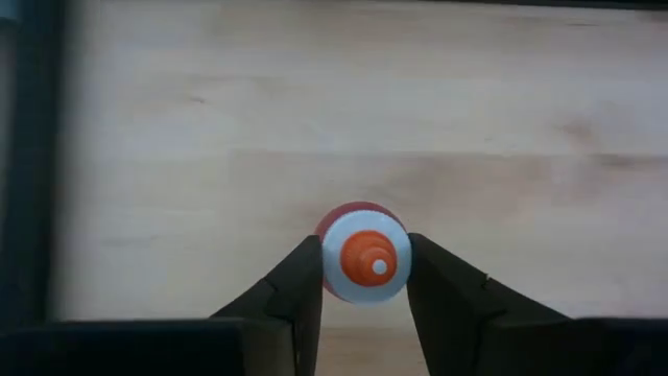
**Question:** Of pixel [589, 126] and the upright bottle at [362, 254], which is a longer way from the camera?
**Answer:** Farther: pixel [589, 126]

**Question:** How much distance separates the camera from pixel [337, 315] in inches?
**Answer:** About 7.5 in from the camera.

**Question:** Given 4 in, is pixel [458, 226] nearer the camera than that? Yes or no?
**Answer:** No

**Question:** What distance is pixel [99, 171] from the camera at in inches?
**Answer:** Maybe 7.5 in.

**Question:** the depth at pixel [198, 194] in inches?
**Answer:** Roughly 7.6 in.

